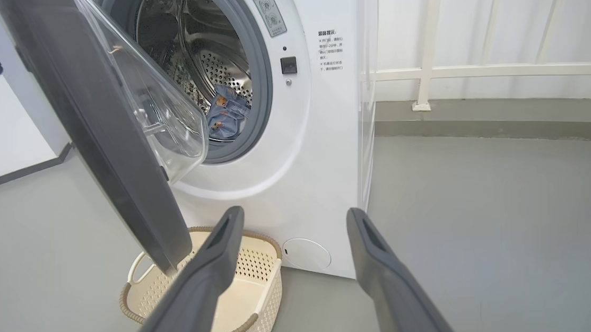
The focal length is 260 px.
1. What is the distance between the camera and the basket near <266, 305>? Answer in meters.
Roughly 0.410 m
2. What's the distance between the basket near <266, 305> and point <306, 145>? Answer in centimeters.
Roughly 26.4 cm
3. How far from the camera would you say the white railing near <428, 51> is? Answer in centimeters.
Roughly 100.0 cm
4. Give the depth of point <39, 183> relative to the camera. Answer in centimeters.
Roughly 112.6 cm
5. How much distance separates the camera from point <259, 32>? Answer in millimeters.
Roughly 350 mm
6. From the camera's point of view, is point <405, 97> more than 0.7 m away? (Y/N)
Y
